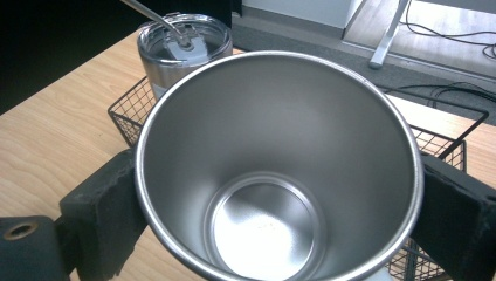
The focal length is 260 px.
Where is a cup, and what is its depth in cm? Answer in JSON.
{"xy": [326, 128], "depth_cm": 10.1}
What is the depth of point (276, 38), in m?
1.711
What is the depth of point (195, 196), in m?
0.103
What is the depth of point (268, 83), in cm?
10.0
